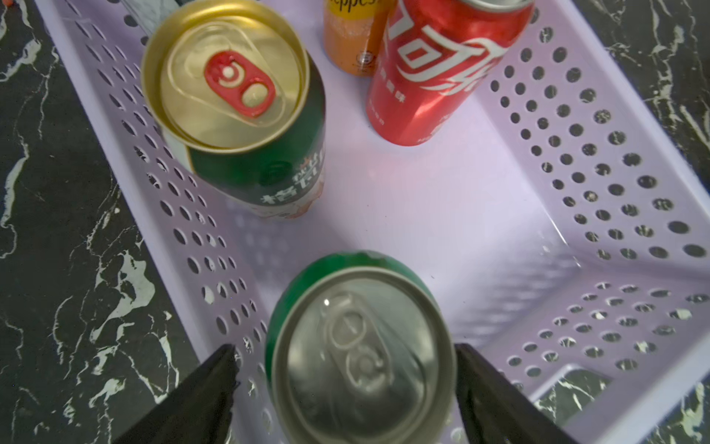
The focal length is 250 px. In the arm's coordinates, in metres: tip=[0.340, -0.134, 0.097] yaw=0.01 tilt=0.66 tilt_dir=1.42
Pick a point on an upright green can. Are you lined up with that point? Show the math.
Upright green can: pixel (357, 357)
Spot straight below the gripper: (347, 357)
Error right in the picture ≈ 0.001 m
Error up in the picture ≈ 0.006 m
Picture right, in the arm's axes = (cos(yaw), sin(yaw)) = (cos(0.01), sin(0.01)) = (1.000, 0.010)
Picture up, in the arm's axes = (-sin(yaw), cos(yaw)) = (-0.010, 1.000)
Move = error right · picture right + error up · picture up = 0.001 · (1.000, 0.010) + 0.006 · (-0.010, 1.000) = (0.001, 0.006) m
Goal = tip + move = (0.340, -0.134) + (0.001, 0.006) = (0.341, -0.128) m
Length of the move = √(0.001² + 0.006²) = 0.006 m
Lined up (within 0.02 m)? 0.006 < 0.02, so yes
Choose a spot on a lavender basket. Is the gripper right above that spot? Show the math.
Lavender basket: pixel (576, 172)
Spot straight below the gripper: (347, 357)
Error right in the picture ≈ 0.175 m
Error up in the picture ≈ 0.093 m
Picture right, in the arm's axes = (cos(yaw), sin(yaw)) = (cos(0.01), sin(0.01)) = (1.000, 0.010)
Picture up, in the arm's axes = (-sin(yaw), cos(yaw)) = (-0.010, 1.000)
Move = error right · picture right + error up · picture up = 0.175 · (1.000, 0.010) + 0.093 · (-0.010, 1.000) = (0.174, 0.095) m
Goal = tip + move = (0.340, -0.134) + (0.174, 0.095) = (0.514, -0.039) m
Length of the move = √(0.174² + 0.095²) = 0.198 m
Lined up (within 0.02 m)? 0.198 ≥ 0.02, so no
